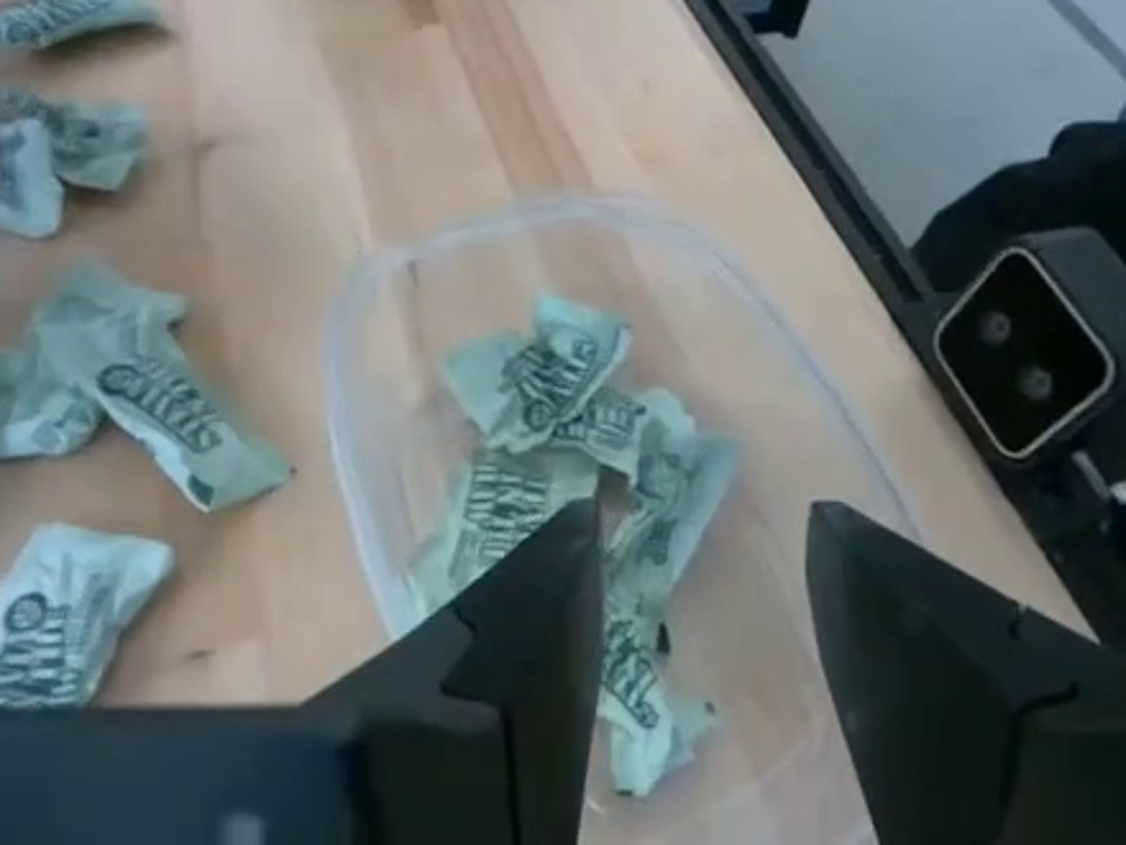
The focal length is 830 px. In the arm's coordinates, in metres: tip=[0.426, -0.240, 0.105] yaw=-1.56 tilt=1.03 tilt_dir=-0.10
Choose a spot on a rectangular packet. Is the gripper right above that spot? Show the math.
Rectangular packet: pixel (83, 577)
Going straight down, the gripper lands at: (617, 718)
Offset right in the image ≈ -0.112 m
Offset up in the image ≈ 0.022 m
Image right, in the arm's axes = (cos(yaw), sin(yaw)) = (cos(-1.56), sin(-1.56)) = (0.011, -1.000)
Image up, in the arm's axes = (-sin(yaw), cos(yaw)) = (1.000, 0.011)
Move = offset right × image right + offset up × image up = -0.112 × (0.011, -1.000) + 0.022 × (1.000, 0.011) = (0.021, 0.112) m
Goal = tip + move = (0.426, -0.240) + (0.021, 0.112) = (0.447, -0.128) m
Distance to move = √(0.021² + 0.112²) = 0.114 m
Lined up (within 0.02 m)? 0.114 ≥ 0.02, so no
